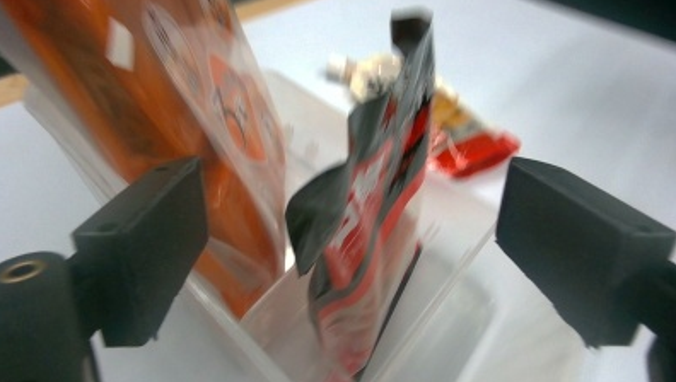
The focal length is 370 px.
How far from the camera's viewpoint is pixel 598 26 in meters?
0.50

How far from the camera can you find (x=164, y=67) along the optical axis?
0.10 metres

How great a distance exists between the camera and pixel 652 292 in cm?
6.6

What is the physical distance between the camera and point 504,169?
0.969ft

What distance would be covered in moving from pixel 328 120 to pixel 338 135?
0.01m

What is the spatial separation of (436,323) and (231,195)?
0.14 metres

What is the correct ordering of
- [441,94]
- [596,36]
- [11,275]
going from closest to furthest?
1. [11,275]
2. [441,94]
3. [596,36]

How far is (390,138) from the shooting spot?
0.371ft

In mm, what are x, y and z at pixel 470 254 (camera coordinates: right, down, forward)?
(79, 38, 222)

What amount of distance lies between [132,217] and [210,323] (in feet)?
0.47

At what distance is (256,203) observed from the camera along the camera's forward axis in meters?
0.15

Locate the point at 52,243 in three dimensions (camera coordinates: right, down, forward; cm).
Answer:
(-16.6, 3.0, 21.0)

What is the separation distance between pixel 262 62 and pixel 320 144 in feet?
0.50

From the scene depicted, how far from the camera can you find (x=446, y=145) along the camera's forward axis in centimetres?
28.1

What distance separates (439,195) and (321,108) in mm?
106

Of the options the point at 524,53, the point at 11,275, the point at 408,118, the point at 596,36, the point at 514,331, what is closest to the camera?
the point at 11,275

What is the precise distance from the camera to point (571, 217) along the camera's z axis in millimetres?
76

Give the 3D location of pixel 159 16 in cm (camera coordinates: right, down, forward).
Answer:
(-5.6, -5.5, 11.4)

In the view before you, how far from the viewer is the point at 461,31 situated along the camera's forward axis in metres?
0.45

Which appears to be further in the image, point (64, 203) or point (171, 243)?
point (64, 203)

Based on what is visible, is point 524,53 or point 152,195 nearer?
point 152,195

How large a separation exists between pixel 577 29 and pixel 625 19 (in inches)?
4.13

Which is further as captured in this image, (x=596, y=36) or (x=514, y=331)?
(x=596, y=36)
